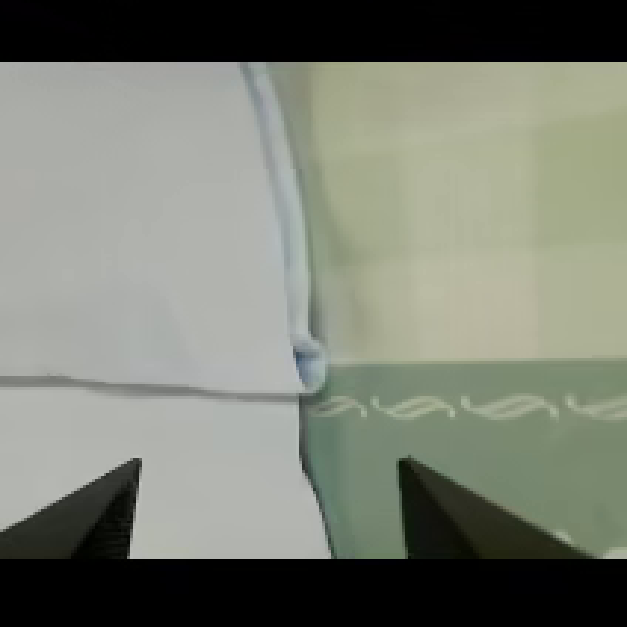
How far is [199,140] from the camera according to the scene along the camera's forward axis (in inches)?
10.58

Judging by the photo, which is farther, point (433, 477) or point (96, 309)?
point (96, 309)

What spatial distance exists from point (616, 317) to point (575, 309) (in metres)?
0.013

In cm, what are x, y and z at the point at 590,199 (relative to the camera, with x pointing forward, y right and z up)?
(22.3, 8.6, 3.6)

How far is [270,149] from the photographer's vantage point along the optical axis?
10.15 inches

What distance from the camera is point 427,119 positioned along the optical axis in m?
0.233

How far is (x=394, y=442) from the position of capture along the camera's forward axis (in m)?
0.283

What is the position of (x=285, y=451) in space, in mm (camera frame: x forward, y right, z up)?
(307, -13, -63)

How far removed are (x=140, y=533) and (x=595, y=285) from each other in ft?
0.868

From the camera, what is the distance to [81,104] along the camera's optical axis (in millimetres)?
285

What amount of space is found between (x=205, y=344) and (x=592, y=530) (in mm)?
173

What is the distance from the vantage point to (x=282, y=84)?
0.247m

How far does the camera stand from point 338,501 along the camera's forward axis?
30.5cm

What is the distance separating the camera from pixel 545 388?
25.1cm

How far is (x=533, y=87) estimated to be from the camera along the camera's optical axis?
0.712 feet

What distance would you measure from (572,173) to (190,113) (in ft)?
0.460

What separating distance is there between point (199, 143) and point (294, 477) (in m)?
0.154

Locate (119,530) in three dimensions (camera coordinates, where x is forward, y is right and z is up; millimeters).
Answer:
(169, -50, -56)

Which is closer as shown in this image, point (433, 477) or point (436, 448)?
point (433, 477)

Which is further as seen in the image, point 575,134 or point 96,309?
point 96,309

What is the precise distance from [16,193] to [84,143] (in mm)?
52
